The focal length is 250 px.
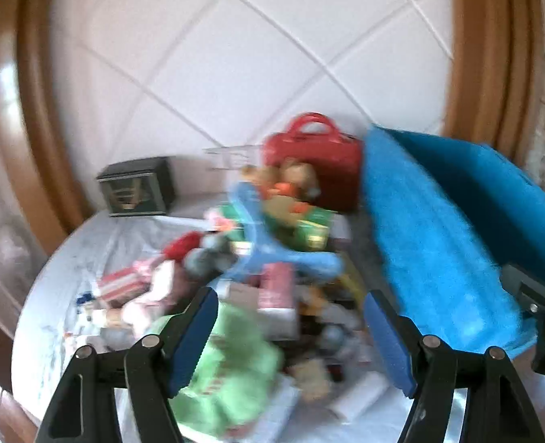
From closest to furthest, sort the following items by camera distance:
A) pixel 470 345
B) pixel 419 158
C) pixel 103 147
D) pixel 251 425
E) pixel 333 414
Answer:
pixel 470 345
pixel 251 425
pixel 333 414
pixel 419 158
pixel 103 147

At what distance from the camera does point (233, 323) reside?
32.9cm

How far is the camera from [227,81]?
2.198 ft

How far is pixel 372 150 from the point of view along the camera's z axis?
52.9cm

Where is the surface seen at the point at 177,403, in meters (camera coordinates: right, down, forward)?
(-0.134, 0.244, 0.252)

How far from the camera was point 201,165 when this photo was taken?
32.83 inches

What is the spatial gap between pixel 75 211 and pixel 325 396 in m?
1.091

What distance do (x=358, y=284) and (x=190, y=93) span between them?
0.720 m

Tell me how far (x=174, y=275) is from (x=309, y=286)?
257mm

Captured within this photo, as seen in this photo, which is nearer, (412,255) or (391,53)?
(412,255)

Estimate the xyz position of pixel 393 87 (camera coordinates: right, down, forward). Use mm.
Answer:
(390, -446, 661)

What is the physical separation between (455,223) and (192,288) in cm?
44.5

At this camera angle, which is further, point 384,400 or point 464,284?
point 384,400

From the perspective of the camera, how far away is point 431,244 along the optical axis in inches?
11.12

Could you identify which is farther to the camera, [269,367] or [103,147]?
[103,147]

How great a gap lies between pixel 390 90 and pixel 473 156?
1.123ft

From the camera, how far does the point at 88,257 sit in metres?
0.646

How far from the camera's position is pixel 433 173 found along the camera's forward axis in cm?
59.7

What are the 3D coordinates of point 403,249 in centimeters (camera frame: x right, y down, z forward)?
(21.9, 4.7, 37.6)

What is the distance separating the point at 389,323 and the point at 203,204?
2.695ft

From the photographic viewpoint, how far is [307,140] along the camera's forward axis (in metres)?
0.659

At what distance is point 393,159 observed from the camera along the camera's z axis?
416 millimetres

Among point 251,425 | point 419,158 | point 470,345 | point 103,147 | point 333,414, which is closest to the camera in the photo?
point 470,345
